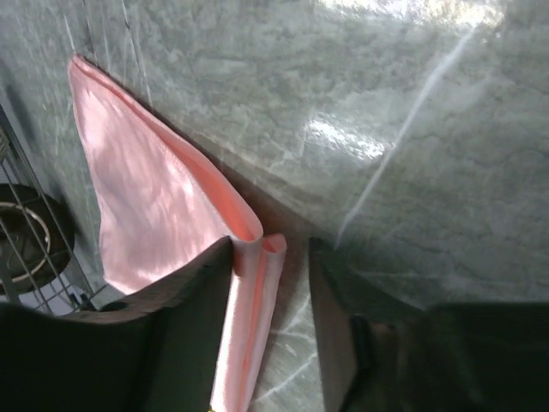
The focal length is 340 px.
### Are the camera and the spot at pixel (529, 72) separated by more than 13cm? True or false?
False

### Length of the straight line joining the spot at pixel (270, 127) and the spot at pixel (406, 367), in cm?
11.7

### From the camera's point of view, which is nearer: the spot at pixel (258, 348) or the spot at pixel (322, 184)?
spot at pixel (322, 184)

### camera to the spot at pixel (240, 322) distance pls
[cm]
18.6

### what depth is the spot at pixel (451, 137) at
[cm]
9.5

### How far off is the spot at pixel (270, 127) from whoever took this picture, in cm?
14.3

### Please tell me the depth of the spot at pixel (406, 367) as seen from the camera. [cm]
3.9

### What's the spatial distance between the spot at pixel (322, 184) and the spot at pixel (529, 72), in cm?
7.4

